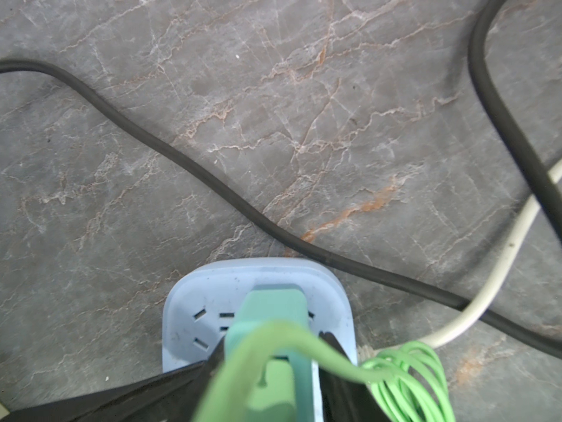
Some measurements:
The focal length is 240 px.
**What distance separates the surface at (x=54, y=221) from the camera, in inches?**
6.4 inches from the camera.

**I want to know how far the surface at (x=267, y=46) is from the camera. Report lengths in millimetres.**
Maybe 148 millimetres.

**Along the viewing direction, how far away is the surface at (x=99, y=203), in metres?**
I'd say 0.159 metres.

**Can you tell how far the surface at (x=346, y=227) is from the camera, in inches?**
Looks like 5.5 inches.

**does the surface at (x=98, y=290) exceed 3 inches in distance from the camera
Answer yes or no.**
Yes.

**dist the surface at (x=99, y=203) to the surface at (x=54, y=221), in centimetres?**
3.7 centimetres

